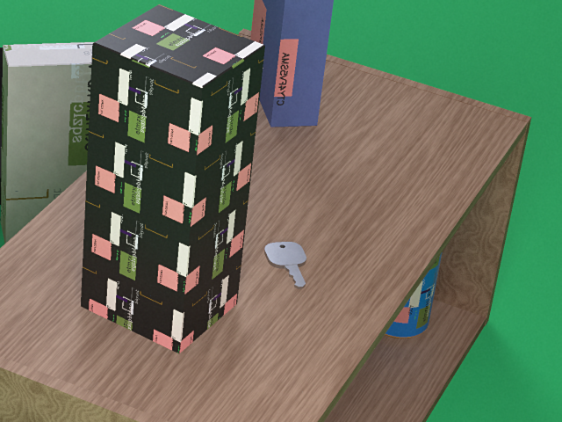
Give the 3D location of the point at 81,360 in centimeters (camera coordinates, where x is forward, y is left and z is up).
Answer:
(106.3, 12.4, -9.3)

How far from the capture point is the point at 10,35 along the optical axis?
1.826m

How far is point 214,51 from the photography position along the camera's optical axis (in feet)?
3.301

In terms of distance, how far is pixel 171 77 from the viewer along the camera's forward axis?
38.55 inches

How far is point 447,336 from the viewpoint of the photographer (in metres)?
1.448

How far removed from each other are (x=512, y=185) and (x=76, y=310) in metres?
0.446

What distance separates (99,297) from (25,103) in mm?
378

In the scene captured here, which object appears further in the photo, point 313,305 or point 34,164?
point 34,164

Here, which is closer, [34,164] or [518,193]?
[34,164]

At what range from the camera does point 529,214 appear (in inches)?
64.46

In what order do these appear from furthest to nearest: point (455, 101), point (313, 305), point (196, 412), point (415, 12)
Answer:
point (415, 12), point (455, 101), point (313, 305), point (196, 412)

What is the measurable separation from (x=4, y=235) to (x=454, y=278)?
0.396 meters

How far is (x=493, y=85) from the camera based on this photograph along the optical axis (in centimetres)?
184.2

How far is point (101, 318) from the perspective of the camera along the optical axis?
1100 millimetres

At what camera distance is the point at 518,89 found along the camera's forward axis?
6.041 ft

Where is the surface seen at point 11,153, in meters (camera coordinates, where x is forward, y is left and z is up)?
(1.453, 0.229, 0.049)
